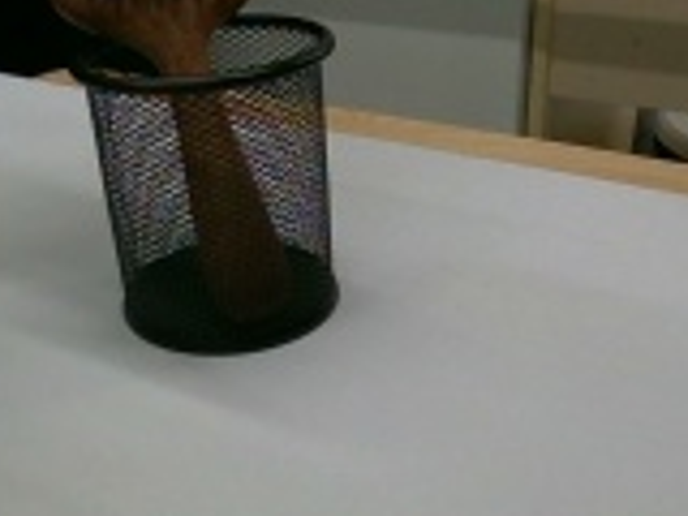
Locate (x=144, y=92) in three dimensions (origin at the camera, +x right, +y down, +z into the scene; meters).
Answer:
(-0.061, -0.050, 0.286)

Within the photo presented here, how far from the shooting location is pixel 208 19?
13.46 inches

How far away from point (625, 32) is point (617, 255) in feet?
3.907

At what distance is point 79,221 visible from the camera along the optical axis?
43.7 cm

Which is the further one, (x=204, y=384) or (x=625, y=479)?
(x=204, y=384)

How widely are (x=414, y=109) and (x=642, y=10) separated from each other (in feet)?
1.354

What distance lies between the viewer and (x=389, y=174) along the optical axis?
47.9 cm

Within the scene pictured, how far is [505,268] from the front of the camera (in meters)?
0.382

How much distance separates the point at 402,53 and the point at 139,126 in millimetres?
1410

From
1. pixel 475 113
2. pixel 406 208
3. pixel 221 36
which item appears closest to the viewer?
pixel 221 36

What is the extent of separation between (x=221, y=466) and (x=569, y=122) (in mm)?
1517

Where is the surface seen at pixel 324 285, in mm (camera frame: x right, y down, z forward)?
(-7, 11, 344)

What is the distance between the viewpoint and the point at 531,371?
12.31 inches

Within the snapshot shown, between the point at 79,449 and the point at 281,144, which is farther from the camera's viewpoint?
the point at 281,144

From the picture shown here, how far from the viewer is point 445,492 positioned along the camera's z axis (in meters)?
0.260

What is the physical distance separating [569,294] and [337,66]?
4.699 ft

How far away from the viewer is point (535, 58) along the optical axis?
1.552 m

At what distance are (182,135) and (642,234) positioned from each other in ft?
0.691

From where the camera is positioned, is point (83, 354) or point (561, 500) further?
point (83, 354)

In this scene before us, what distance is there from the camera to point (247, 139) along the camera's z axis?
0.300 m

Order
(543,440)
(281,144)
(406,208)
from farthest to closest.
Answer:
1. (406,208)
2. (281,144)
3. (543,440)

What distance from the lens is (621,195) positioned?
443mm

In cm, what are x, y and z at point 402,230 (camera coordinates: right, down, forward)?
(2.5, -1.2, 41.9)
